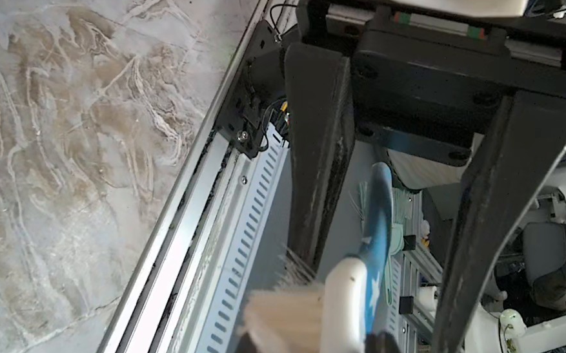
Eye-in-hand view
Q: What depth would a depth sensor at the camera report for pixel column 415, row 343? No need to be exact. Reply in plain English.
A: 815 mm or so.
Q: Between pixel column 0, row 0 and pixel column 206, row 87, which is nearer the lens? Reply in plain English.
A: Pixel column 0, row 0 is nearer.
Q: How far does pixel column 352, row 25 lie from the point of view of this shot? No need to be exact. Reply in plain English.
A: Approximately 150 mm.
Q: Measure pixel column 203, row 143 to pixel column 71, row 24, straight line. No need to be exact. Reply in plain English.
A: roughly 174 mm
